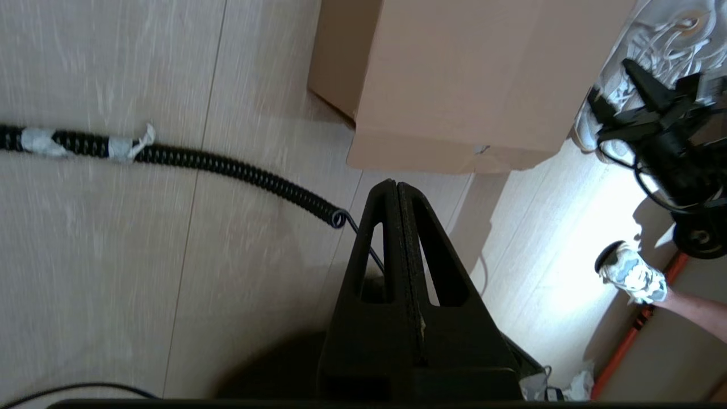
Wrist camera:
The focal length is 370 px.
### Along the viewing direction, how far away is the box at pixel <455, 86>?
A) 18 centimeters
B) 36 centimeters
B)

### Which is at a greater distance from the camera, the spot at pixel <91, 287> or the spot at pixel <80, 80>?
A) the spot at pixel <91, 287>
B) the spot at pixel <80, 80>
A)

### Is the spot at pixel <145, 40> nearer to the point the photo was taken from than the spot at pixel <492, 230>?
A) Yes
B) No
A)

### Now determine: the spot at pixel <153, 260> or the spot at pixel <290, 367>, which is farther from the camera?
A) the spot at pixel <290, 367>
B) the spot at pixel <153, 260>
A)

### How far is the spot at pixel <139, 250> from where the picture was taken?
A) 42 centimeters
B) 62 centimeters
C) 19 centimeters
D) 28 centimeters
A)

